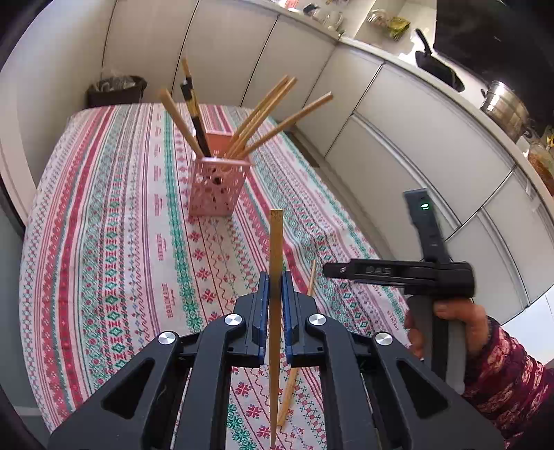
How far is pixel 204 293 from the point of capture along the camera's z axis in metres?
0.227

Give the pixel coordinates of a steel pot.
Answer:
[506,107]

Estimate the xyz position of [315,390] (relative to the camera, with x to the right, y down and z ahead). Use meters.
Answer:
(0.045, 0.192, 0.194)

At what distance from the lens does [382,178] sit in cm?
83.7

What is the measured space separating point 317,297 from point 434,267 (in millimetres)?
177

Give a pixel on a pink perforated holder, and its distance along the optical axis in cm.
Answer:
(218,187), 26.6 cm

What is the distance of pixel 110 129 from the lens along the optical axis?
310 millimetres

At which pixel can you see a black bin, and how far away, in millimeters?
(117,94), 487 millimeters

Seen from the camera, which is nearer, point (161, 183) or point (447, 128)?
point (161, 183)

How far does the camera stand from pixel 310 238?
1.150ft

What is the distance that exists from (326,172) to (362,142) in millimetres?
291

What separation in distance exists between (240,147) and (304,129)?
111.6cm

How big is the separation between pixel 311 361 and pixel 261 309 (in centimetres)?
3.3

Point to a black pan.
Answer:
(440, 69)

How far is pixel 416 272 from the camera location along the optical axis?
13.9 cm

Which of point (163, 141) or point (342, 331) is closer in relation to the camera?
point (342, 331)

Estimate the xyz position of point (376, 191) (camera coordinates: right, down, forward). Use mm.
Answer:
(445, -160, 872)

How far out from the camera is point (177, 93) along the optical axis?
0.807 m

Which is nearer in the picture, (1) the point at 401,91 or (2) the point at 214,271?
(2) the point at 214,271

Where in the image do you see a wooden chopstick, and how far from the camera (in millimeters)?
(276, 242), 114 millimeters

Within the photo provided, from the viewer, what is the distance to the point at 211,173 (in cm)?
24.7

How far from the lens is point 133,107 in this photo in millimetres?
382

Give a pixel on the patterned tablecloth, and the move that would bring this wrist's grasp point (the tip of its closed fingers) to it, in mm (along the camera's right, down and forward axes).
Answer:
(114, 242), offset (-201, -16, 79)
